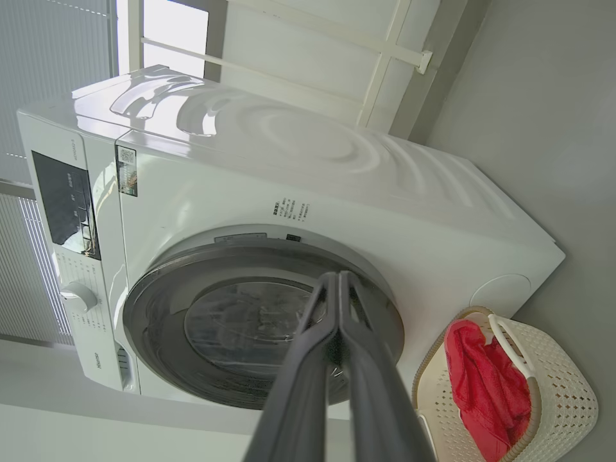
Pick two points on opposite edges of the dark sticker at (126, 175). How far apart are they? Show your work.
True span ≈ 6.1 cm
Opposite edges: (126, 147), (127, 193)
Span in the image = sqrt((127 - 126)^2 + (193 - 147)^2) = 46 px
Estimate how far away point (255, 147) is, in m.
0.478
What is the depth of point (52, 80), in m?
1.223
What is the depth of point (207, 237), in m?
0.433
